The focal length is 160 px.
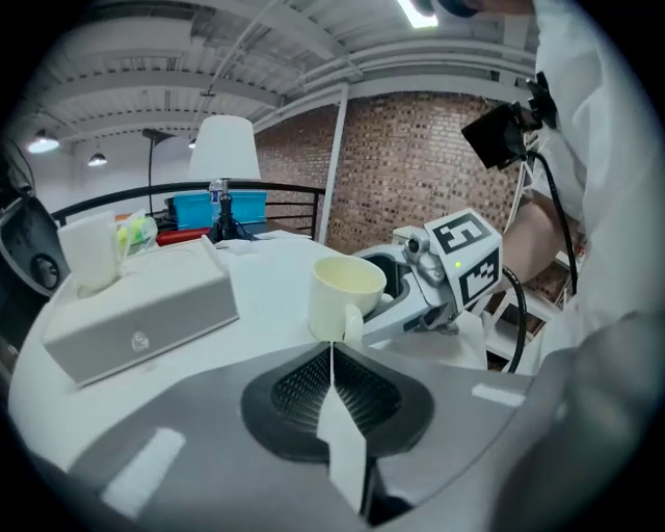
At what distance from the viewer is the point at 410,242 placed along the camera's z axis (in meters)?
0.175

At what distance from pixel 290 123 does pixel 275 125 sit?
570mm

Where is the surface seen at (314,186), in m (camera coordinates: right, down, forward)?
(-0.279, -1.286, 2.397)

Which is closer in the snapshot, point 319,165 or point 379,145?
point 379,145

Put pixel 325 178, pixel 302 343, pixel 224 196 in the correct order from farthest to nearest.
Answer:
pixel 325 178 > pixel 224 196 > pixel 302 343

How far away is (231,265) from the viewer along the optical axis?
312 mm

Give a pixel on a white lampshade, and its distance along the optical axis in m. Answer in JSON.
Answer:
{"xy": [224, 148], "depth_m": 0.288}

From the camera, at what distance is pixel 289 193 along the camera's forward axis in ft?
9.005

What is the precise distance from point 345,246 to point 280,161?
2271mm

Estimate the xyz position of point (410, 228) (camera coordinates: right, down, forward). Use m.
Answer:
(0.723, -0.336, 1.315)

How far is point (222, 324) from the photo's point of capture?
0.564 ft

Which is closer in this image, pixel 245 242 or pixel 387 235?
pixel 245 242

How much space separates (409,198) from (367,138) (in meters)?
0.975

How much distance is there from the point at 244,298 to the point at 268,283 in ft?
0.191

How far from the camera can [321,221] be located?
2.454 meters

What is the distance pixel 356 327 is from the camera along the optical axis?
0.391 feet

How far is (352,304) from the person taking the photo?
0.461 feet

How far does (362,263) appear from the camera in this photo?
0.197 meters

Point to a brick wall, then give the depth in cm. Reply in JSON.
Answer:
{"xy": [417, 156], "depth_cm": 139.2}

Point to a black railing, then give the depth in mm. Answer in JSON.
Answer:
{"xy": [283, 188], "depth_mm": 1716}
